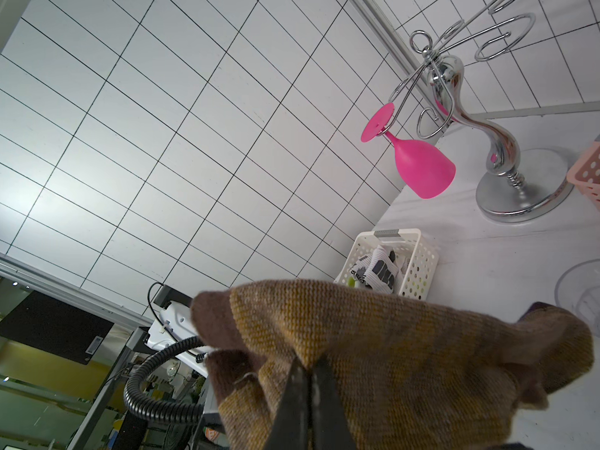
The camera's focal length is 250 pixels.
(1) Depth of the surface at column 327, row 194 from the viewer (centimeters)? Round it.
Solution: 80 cm.
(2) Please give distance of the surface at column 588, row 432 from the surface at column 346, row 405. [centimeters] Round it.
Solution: 39 cm.
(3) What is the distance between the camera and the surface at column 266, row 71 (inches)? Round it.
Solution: 26 in.
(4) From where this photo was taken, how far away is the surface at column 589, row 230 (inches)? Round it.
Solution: 14 in.
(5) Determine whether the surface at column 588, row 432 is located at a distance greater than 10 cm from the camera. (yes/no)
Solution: Yes.
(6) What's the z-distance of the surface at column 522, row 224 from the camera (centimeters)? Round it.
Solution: 44 cm.
